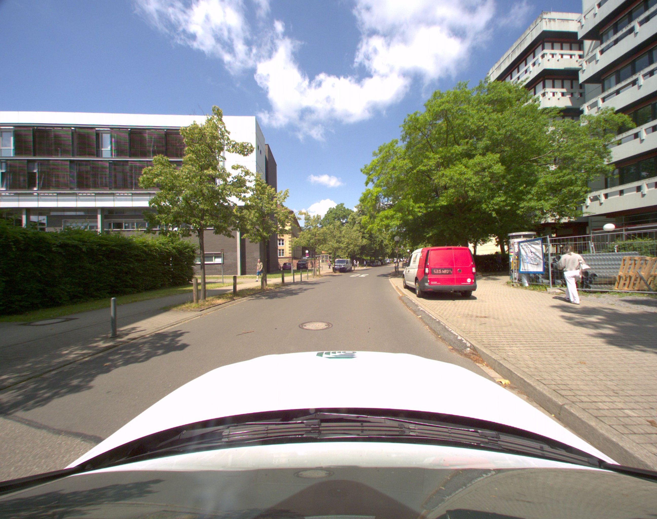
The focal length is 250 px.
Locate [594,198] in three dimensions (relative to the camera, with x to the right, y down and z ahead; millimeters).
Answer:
(26678, -6041, 25073)

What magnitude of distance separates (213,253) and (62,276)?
62.2 ft

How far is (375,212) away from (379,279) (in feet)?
19.9

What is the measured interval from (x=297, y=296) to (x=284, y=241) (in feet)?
152

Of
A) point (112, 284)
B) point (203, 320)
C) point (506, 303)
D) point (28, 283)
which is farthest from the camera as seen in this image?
point (112, 284)

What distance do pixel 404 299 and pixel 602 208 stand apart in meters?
28.0

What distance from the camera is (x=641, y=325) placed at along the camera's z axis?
15.2ft

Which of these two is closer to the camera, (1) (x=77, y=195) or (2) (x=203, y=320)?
(2) (x=203, y=320)

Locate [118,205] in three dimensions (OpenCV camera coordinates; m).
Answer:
(-22.54, -5.48, 25.79)

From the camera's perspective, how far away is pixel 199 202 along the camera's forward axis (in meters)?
10.5

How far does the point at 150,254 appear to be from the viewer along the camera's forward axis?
1324cm

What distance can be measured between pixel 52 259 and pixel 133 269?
136 inches

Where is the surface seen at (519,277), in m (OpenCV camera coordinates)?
(8.84, 0.90, 11.66)

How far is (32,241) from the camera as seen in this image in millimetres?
7555

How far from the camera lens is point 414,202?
830 inches

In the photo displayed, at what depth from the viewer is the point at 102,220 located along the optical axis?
86.7 feet

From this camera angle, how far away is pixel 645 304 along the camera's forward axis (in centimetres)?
648

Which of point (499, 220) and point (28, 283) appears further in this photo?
point (499, 220)

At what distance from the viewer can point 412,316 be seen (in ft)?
20.8

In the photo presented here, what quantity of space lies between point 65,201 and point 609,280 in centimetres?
4135

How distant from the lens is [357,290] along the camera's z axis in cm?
1191

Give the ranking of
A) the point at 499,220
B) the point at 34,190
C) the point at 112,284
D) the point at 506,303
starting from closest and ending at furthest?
the point at 506,303 < the point at 112,284 < the point at 499,220 < the point at 34,190

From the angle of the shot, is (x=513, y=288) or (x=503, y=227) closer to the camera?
(x=513, y=288)
